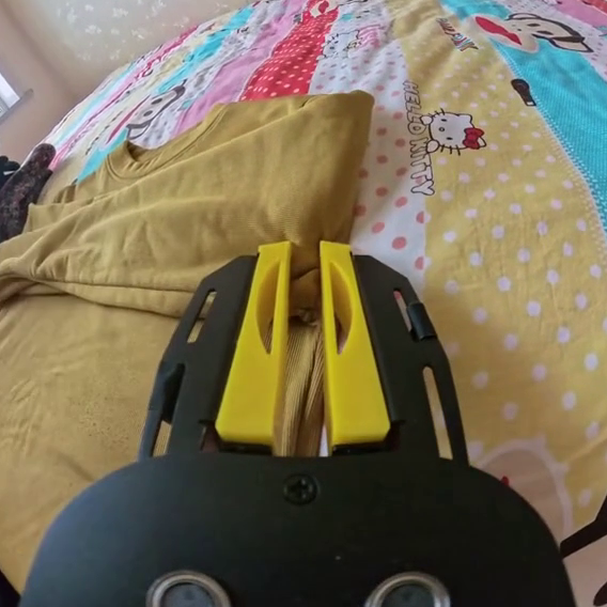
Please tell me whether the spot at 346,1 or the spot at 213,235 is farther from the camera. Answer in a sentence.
That would be the spot at 346,1.

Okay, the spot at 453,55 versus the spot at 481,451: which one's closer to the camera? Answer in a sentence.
It looks like the spot at 481,451 is nearer.

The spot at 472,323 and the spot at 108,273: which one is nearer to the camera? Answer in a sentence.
The spot at 472,323 is closer.

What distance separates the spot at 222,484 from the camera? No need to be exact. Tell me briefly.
Roughly 2 inches.

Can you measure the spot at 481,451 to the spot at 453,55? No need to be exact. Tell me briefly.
Estimated: 15 inches.

